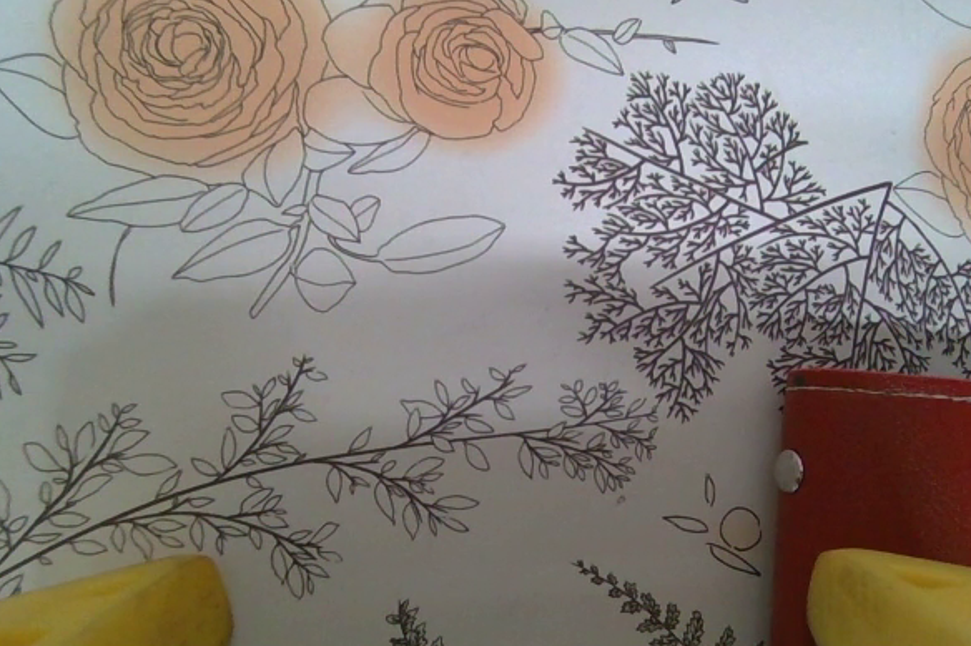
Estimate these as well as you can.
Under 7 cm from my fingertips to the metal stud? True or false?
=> true
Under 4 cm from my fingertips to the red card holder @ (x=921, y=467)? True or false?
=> false
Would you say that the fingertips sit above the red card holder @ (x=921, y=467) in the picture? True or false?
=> false
